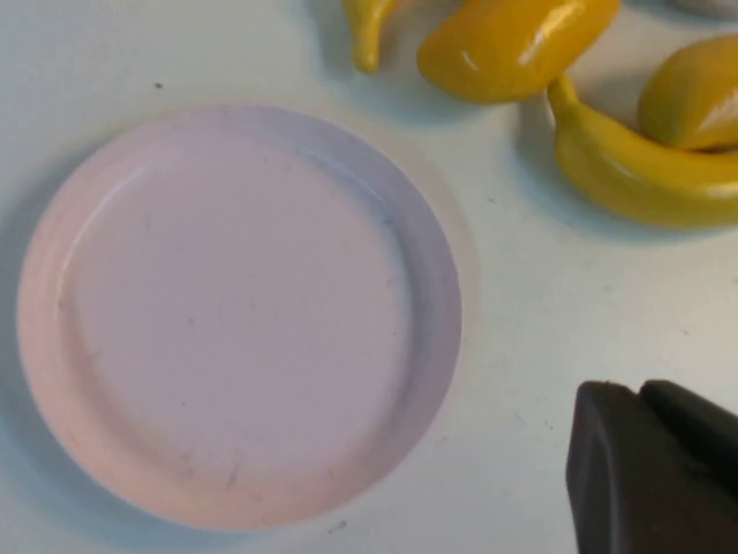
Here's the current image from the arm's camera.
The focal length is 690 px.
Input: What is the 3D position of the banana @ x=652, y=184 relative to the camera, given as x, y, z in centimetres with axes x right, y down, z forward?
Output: [13.7, -4.9, 33.4]
